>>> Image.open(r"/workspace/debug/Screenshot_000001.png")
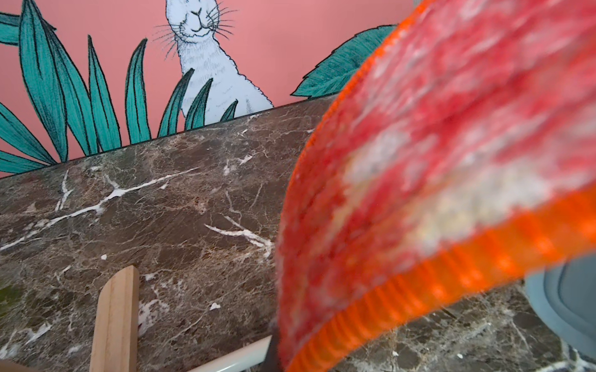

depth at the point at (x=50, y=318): 25.4 cm.
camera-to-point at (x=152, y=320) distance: 24.6 cm.
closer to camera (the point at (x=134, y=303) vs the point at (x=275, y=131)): The point at (x=134, y=303).
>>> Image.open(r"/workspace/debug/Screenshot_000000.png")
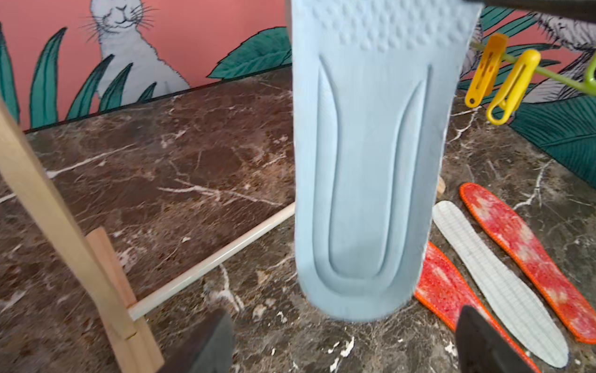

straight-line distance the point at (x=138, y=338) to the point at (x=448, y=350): 31.9 cm.
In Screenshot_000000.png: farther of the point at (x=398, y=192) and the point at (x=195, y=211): The point at (x=195, y=211).
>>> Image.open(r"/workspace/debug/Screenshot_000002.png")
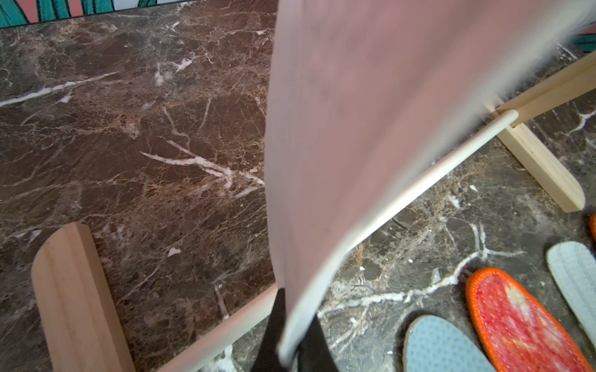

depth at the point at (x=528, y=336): 16.8 cm.
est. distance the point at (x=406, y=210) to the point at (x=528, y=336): 12.6 cm.
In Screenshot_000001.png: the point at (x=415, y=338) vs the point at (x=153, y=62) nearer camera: The point at (x=415, y=338).
